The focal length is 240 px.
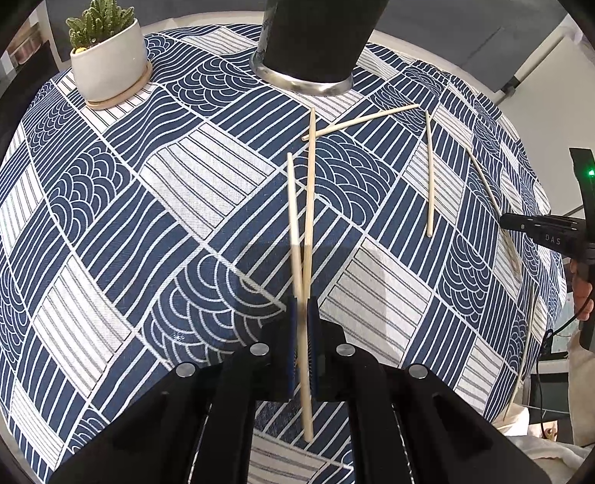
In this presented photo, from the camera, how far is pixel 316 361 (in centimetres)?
6.8

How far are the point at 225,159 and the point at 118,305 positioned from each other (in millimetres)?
121

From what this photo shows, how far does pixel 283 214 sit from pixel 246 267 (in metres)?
0.04

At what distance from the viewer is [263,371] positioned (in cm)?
6.5

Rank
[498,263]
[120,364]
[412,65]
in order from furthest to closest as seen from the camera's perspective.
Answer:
1. [412,65]
2. [498,263]
3. [120,364]

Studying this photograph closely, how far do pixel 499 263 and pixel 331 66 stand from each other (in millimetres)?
278

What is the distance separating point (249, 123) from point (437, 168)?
19.2 cm

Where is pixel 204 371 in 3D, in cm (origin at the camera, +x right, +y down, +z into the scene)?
(-3.0, 4.1, 6.2)

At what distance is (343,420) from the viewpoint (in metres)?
0.12

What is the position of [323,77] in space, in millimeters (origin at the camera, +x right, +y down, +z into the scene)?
(24, -158, 187)

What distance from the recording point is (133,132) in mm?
145

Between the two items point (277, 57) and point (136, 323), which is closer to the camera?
point (136, 323)

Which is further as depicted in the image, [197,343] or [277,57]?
[277,57]

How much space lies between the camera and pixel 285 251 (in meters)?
0.14

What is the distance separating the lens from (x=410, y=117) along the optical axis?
229 millimetres

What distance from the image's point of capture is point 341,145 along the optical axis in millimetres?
184

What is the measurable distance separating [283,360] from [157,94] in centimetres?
23.6

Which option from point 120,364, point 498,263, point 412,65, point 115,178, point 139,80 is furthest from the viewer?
point 412,65

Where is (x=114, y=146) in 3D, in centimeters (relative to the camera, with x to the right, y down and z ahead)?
(-14.9, -7.8, 13.7)

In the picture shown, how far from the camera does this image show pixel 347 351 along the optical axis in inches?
2.69

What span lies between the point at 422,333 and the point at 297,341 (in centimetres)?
9.6

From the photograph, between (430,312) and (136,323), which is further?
(430,312)

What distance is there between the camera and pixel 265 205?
0.496 ft
